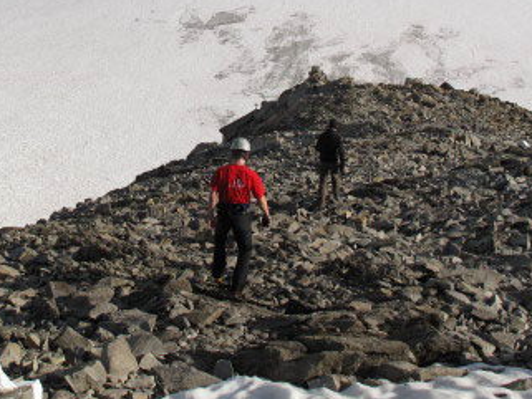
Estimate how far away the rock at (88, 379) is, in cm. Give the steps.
Opposite edges: (70, 389), (105, 369)
Physical span ~ 32.2 cm
Span in the image = sqrt((105 - 70)**2 + (389 - 369)**2) = 40 px
Focal length ~ 840 px
Depth = focal length * physical span / span in the image = 840 * 32.2 / 40 = 676.2 cm
